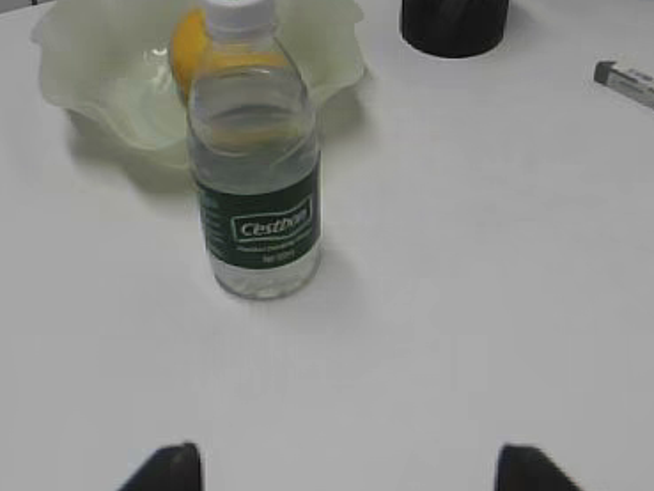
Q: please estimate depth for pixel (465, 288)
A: 47.2 cm
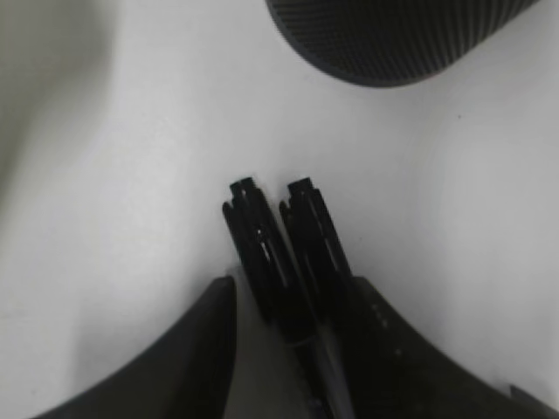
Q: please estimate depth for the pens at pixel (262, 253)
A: 12.1 cm
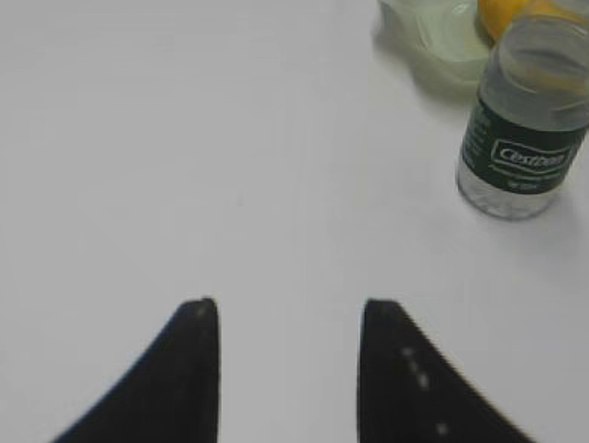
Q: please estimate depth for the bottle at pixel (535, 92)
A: 38.6 cm
